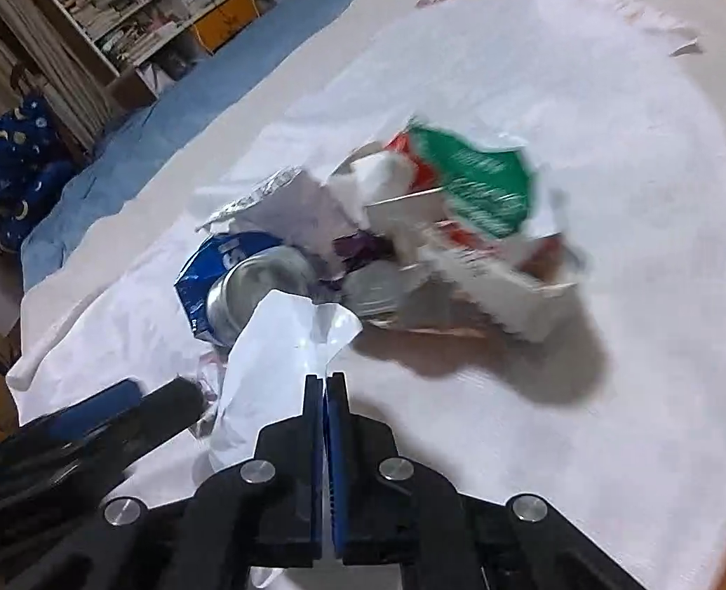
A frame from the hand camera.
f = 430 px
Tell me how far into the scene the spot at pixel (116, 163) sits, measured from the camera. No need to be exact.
1.01 m.
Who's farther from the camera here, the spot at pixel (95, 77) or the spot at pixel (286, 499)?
The spot at pixel (95, 77).
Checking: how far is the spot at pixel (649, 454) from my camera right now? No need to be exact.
0.13 m.
